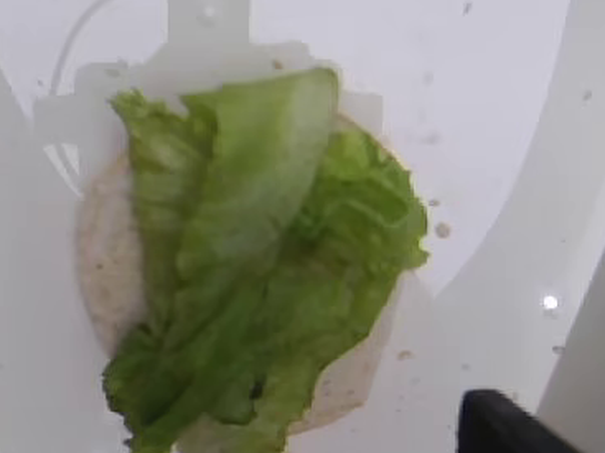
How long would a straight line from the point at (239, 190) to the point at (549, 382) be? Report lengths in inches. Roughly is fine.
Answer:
About 5 in
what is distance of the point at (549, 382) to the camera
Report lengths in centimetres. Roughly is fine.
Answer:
About 24 cm
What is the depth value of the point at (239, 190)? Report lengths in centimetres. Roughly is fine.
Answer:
About 17 cm
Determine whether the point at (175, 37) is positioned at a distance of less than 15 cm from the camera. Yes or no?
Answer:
No
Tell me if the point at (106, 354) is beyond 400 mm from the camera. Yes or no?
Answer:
No
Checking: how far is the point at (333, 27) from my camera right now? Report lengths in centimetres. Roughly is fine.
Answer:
About 20 cm
